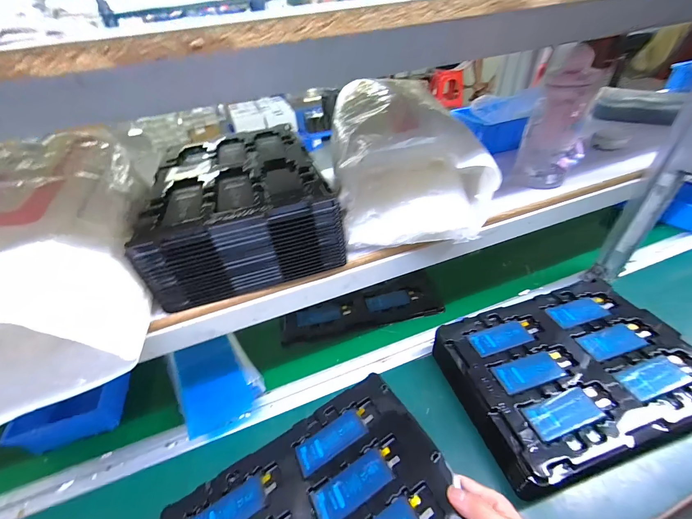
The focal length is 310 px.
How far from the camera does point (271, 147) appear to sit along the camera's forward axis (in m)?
0.501

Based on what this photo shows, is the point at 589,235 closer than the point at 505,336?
No

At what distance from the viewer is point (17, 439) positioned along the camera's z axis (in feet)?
1.465

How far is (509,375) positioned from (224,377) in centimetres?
43.8

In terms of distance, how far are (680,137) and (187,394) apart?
0.849m

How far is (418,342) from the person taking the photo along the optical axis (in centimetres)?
57.9

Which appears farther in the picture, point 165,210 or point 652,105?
point 652,105

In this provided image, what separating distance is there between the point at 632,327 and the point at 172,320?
668mm

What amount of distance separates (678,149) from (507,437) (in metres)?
0.497

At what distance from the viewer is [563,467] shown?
1.180 feet

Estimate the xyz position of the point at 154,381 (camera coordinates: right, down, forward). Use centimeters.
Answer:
(-38.0, 24.2, 61.8)

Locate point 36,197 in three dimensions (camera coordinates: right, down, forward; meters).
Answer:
(-0.319, -0.064, 0.321)

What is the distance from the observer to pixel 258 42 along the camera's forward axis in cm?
21.0

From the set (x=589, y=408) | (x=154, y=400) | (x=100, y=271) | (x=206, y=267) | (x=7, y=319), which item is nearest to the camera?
(x=7, y=319)

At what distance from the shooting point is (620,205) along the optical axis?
22.45 inches

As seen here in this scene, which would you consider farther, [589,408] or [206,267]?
[589,408]

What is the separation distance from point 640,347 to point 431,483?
0.378 meters

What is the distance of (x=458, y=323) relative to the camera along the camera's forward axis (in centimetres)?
51.9

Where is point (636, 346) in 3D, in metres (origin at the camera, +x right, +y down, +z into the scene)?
(0.432, 0.129, 0.462)

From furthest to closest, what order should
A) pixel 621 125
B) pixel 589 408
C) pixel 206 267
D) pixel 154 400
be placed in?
1. pixel 621 125
2. pixel 154 400
3. pixel 589 408
4. pixel 206 267

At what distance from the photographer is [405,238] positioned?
1.375ft

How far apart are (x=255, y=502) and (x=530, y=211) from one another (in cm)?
56.0

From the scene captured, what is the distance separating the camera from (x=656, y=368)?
419mm
